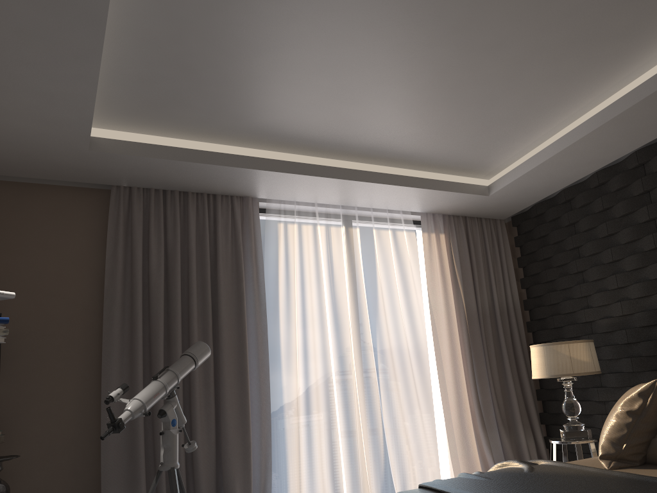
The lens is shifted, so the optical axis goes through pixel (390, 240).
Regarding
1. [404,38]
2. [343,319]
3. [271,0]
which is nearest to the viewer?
[271,0]

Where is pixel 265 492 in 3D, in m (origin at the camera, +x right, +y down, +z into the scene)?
(-0.82, 1.65, 3.70)

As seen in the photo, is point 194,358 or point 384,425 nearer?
point 194,358

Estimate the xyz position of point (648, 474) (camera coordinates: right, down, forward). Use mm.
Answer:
(1072, 970, 2344)

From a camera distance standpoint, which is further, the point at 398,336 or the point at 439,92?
the point at 398,336

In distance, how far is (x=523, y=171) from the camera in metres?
4.25

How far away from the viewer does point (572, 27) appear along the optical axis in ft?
9.07

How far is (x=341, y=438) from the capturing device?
421 cm

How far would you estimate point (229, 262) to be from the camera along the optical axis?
4.00 metres

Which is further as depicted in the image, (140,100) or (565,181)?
(565,181)

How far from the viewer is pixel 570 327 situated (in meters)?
4.57

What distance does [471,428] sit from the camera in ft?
15.1

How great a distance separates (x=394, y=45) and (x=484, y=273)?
2.91 metres

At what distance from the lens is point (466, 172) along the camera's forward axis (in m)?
4.64

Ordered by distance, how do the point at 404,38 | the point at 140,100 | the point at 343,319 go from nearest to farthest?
the point at 404,38 < the point at 140,100 < the point at 343,319

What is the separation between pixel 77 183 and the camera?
374cm

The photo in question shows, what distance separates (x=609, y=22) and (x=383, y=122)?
1432 millimetres

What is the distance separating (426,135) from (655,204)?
63.3 inches

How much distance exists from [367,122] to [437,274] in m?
1.78

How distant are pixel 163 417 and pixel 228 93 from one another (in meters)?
1.77

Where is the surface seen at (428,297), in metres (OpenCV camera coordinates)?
(0.32, 0.48, 4.83)

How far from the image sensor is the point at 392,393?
4.44 metres

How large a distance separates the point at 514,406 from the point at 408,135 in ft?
8.30
